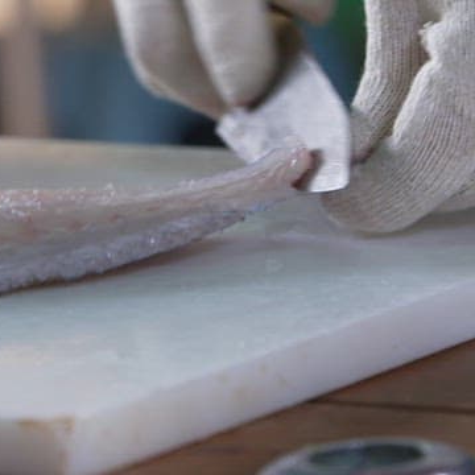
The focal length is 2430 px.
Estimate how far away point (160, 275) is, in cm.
101.1
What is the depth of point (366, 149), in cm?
106.0
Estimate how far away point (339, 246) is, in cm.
105.3
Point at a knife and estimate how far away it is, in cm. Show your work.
Location: (296, 119)
Opposite edges: (280, 34), (331, 190)
Size in the image = sqrt((331 - 280)**2 + (190 - 34)**2) = 164 px
True size ~ 7.5 cm
Distance from the camera = focal length * true size / size in the image = 2430 * 7.5 / 164 = 111.1 cm
